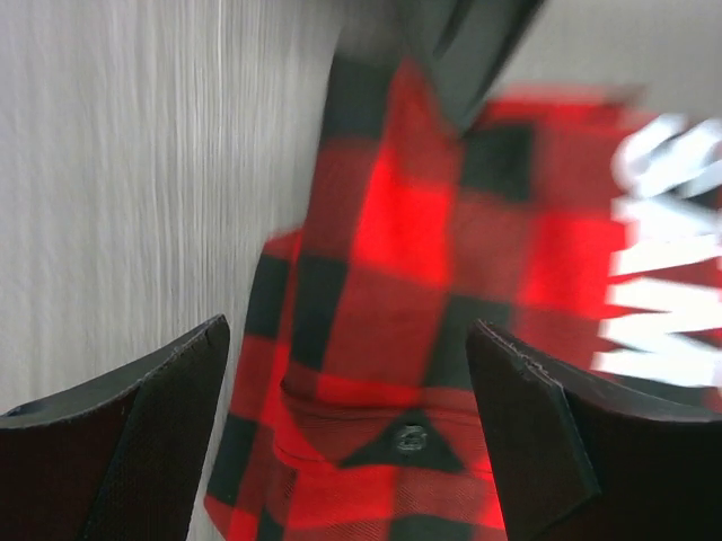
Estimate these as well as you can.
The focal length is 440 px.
What's the depth to the spot at pixel (492, 216) (centimeters)? Round it. Number only. Answer: 20
Between the spot at pixel (71, 134) and the spot at pixel (527, 26), which is nearer the lens? Answer: spot at pixel (527, 26)
Could you estimate how far the spot at pixel (0, 435) is from the camera (centimeters)? Round it. Number only. Answer: 5
From the camera, how far is the spot at pixel (704, 275) (centimeters)? Round it. Number only. Answer: 21
Find the distance between the spot at pixel (309, 244) and the camera. I need it in centimeters. Round it. Number only. Answer: 19
From this vantage point, how far off is the spot at pixel (226, 438) (centimeters)? Round it. Number only. Answer: 21
